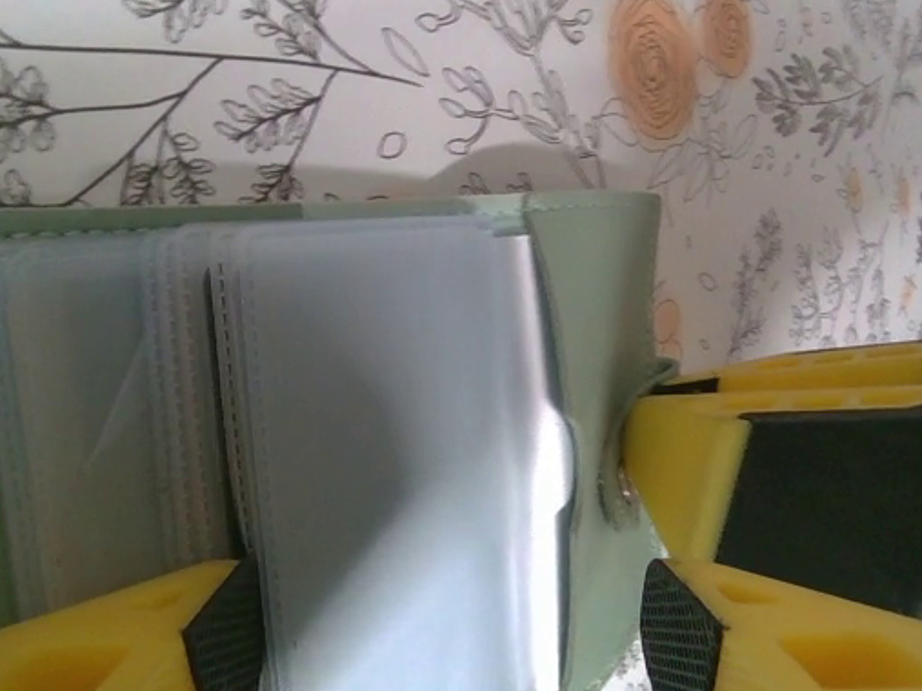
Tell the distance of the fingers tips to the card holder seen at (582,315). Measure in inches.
Roughly 2.5 inches.
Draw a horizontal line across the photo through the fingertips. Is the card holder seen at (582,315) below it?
No.
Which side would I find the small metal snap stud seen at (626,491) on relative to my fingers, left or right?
Right.
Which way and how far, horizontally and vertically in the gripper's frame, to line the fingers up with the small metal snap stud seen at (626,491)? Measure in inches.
1.5 inches right, then 1.1 inches down.
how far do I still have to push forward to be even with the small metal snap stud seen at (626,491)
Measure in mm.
Roughly 57 millimetres.
